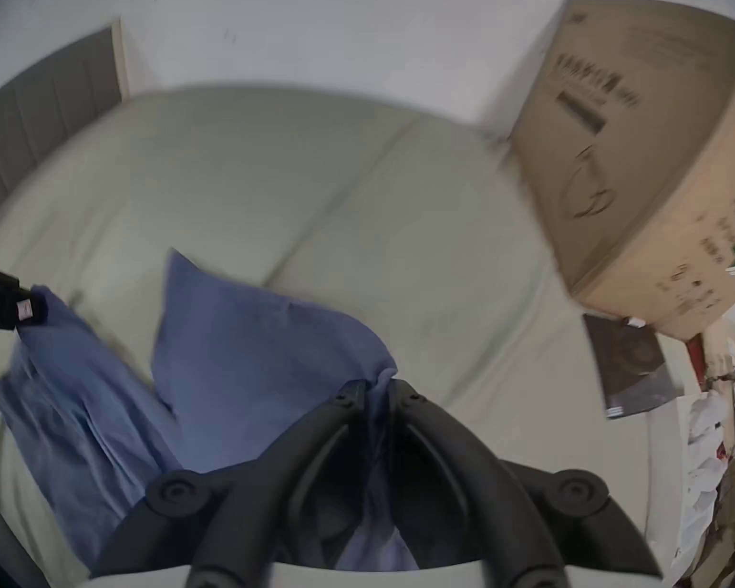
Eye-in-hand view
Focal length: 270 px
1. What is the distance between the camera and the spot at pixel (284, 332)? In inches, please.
9.5 inches.
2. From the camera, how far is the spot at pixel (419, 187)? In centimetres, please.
42.1 centimetres.
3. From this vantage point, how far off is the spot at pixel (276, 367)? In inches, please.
8.8 inches.
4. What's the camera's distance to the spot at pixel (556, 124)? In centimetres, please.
41.4 centimetres.
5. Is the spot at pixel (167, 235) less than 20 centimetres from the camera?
No.
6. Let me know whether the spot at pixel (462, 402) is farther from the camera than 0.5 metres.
No.
